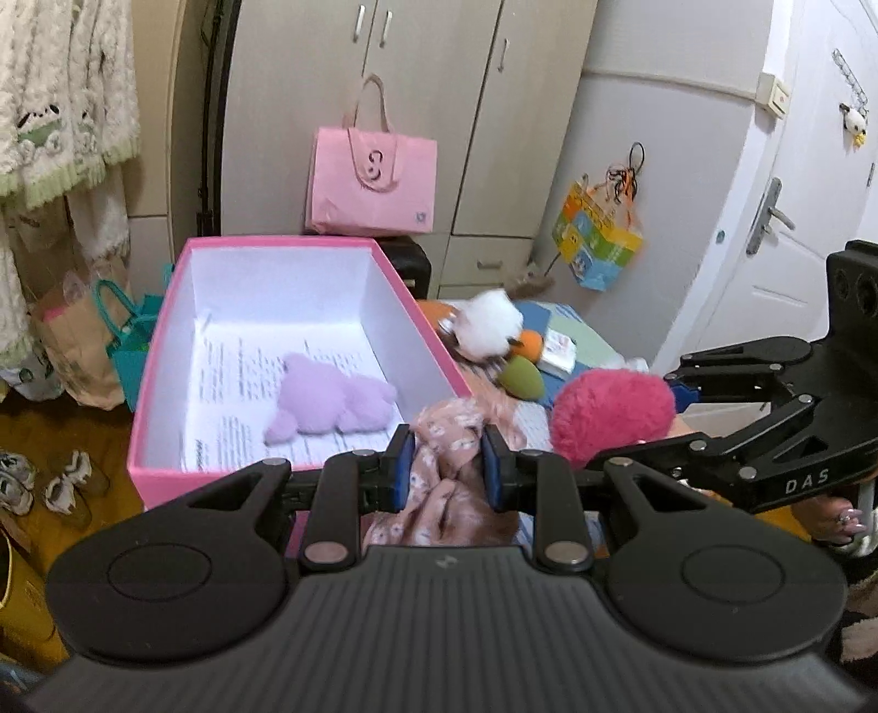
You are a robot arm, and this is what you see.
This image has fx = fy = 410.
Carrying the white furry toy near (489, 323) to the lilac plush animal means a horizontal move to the left in the frame.
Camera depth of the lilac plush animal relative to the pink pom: farther.
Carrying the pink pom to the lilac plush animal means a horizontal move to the left in the frame.
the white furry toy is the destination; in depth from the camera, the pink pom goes farther
